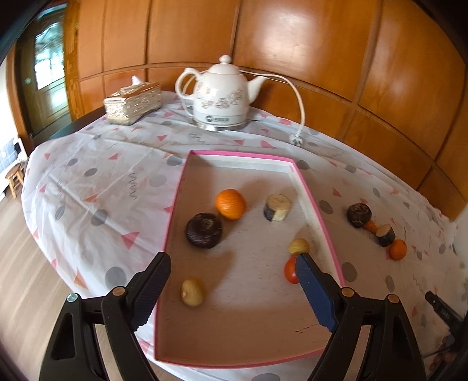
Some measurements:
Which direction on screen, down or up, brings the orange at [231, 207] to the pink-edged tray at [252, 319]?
Down.
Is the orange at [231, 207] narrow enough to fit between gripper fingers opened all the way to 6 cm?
Yep.
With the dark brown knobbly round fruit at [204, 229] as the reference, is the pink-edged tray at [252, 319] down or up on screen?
Down.
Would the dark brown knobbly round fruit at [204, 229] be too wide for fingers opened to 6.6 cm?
Nope.
